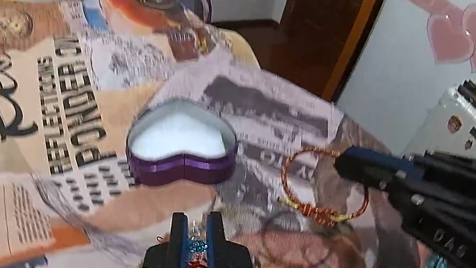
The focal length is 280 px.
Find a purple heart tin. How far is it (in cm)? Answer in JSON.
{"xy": [209, 168], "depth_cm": 24.3}
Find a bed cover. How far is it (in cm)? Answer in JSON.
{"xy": [14, 199], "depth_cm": 19.9}
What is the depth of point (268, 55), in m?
1.851
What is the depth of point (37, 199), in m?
0.214
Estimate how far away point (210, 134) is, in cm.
27.6
